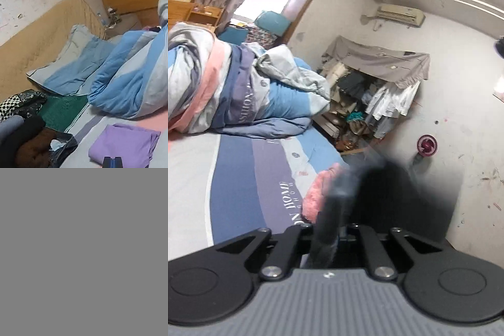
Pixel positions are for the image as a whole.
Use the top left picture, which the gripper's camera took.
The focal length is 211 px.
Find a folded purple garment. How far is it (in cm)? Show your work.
Pixel: (124, 145)
Opposite edges: (95, 140), (153, 152)
Span in pixels = √((153 - 95)² + (152 - 140)²) = 59 px
Actual span ≈ 24.7 cm
Depth = focal length · actual span / span in pixels = 211 · 24.7 / 59 = 88.3 cm
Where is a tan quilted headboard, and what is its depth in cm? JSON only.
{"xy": [0, 69], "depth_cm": 132.6}
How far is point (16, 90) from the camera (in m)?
1.381
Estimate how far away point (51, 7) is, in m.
1.857
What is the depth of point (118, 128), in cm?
89.0
